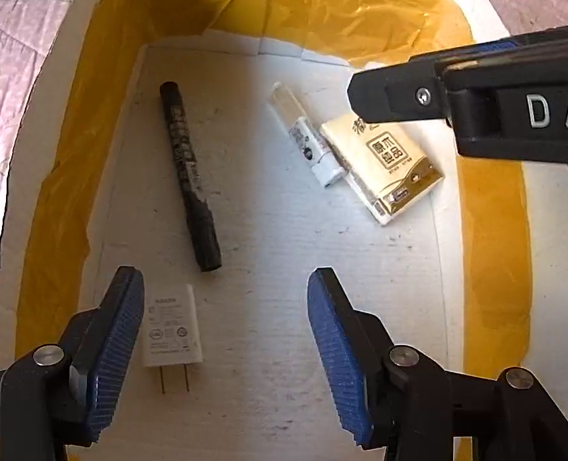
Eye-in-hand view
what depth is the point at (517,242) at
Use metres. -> Estimated at 0.186 metres.
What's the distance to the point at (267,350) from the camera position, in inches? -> Roughly 8.7 inches from the viewpoint.
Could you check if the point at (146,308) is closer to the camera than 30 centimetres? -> Yes.
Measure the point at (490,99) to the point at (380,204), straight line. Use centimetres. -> Just about 18.5 centimetres.
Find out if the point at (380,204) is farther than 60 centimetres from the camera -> No.
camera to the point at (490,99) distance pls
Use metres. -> It's about 0.065 metres away.
